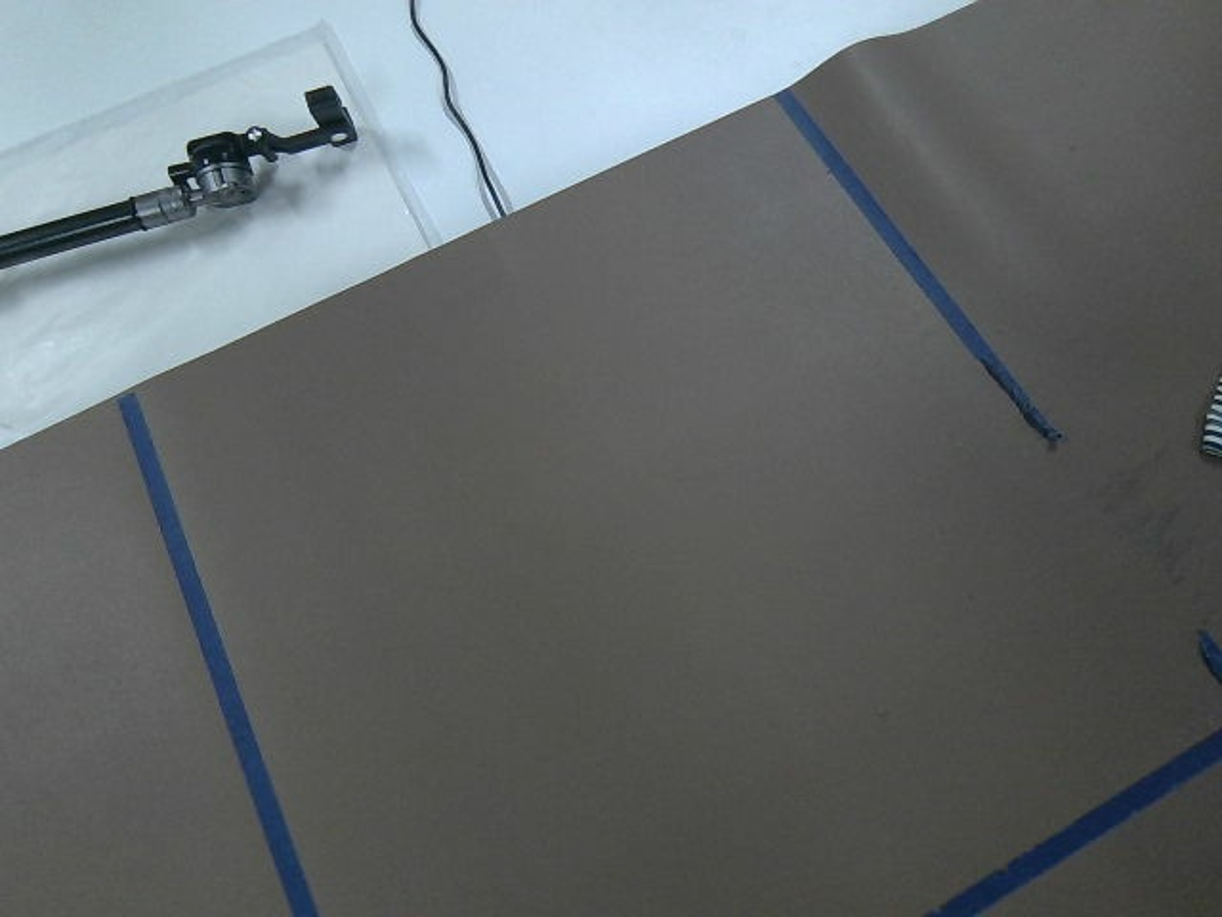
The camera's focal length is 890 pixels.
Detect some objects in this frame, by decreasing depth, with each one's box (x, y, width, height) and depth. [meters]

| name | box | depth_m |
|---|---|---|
| clear plastic sheet | [0, 27, 432, 420] | 0.603 |
| black metal tripod arm | [242, 86, 117, 74] | 0.603 |
| black metal tripod arm | [0, 199, 143, 70] | 0.588 |

